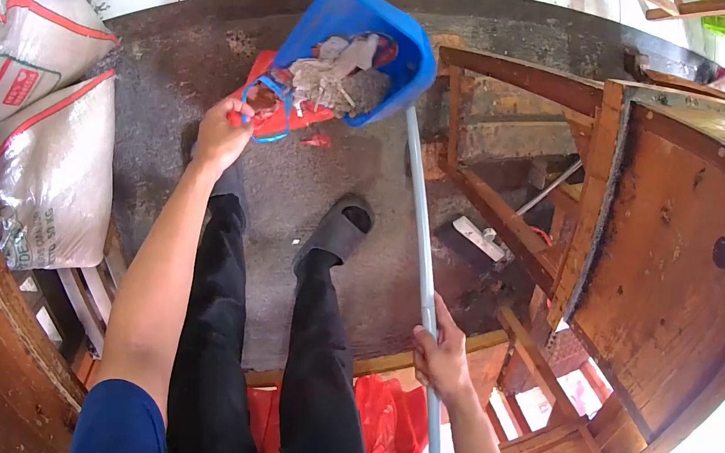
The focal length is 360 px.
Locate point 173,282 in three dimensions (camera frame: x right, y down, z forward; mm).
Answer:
(-193, 61, 330)

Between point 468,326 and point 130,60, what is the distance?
134.1 cm

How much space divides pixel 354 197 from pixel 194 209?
0.555 m

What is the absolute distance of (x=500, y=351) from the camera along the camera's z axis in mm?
1070

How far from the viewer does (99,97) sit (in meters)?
0.510

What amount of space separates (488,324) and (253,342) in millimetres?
831

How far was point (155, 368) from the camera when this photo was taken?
0.260 meters

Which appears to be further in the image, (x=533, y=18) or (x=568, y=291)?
(x=533, y=18)

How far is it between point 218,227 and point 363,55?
48.2 cm

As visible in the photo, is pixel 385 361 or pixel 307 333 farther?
pixel 385 361

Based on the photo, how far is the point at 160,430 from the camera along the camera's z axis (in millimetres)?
216

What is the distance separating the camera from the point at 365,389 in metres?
0.783

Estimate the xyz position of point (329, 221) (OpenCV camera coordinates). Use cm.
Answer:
(-8.6, -1.3, 92.6)

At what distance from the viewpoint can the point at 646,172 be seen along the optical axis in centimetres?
27.1

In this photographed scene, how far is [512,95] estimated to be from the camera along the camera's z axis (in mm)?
696

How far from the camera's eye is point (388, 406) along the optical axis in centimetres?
74.5

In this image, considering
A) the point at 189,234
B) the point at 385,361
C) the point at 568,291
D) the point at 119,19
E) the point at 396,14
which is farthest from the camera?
the point at 385,361

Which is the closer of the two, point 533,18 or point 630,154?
point 630,154

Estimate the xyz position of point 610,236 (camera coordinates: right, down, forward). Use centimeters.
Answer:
(27.9, 1.7, 33.5)

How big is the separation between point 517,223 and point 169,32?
81.9 centimetres

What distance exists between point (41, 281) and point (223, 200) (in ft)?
3.590

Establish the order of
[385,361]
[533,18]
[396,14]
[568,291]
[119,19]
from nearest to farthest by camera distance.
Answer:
[568,291]
[396,14]
[119,19]
[533,18]
[385,361]

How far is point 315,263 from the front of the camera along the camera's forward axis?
88.0cm
